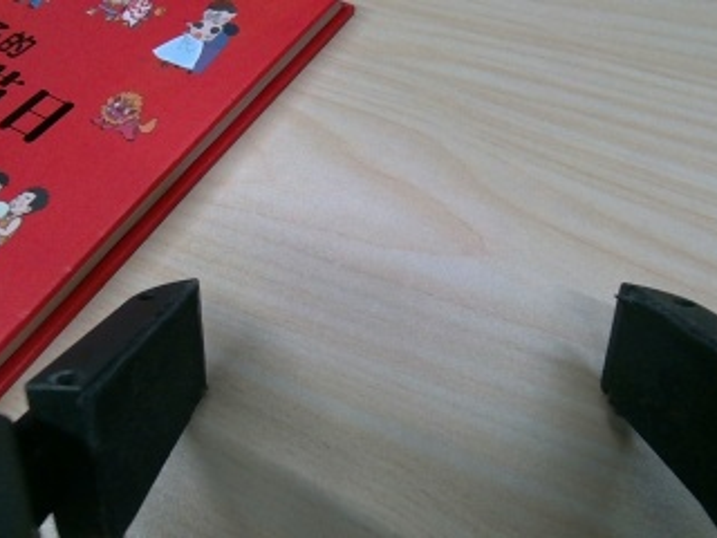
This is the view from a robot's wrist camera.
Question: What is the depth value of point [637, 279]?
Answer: Approx. 0.112 m

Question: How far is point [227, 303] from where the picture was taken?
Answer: Approx. 0.109 m

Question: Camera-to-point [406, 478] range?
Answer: Approx. 0.091 m

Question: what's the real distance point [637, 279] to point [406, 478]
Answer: Approx. 0.070 m

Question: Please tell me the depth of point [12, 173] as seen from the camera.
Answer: Approx. 0.112 m

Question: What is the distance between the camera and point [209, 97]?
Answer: Approx. 0.125 m

